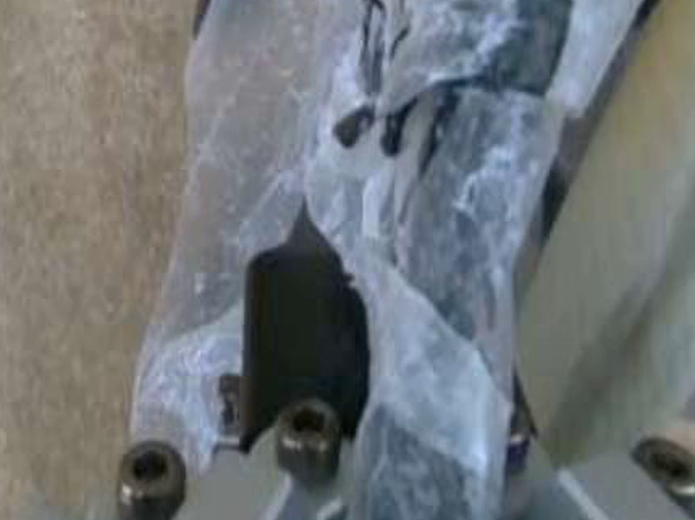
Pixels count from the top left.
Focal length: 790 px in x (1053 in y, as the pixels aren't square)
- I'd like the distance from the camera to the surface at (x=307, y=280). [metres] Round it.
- 0.13 m
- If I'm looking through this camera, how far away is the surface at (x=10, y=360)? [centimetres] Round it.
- 44 cm
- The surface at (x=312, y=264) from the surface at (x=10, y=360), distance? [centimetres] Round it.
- 36 cm
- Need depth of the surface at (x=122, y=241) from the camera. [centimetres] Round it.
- 44 cm
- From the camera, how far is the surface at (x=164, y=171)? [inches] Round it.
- 17 in
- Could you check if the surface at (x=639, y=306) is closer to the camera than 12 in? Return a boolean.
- true
